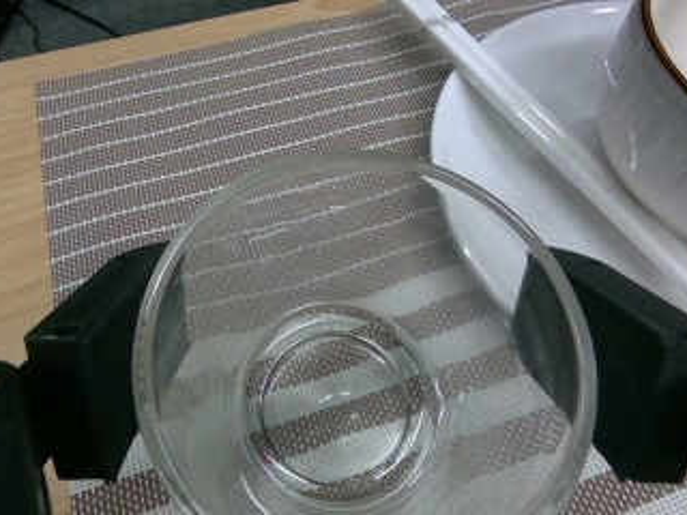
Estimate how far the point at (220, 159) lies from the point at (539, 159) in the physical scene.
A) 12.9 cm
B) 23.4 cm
A) 12.9 cm
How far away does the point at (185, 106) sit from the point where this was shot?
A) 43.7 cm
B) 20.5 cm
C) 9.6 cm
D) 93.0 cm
B) 20.5 cm
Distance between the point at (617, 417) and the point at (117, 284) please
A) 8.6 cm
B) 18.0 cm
A) 8.6 cm
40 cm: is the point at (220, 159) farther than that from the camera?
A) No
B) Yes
A) No
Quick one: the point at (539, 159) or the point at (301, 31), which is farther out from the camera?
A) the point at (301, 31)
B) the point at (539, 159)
A) the point at (301, 31)
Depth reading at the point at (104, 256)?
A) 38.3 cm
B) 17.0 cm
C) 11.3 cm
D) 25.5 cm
B) 17.0 cm
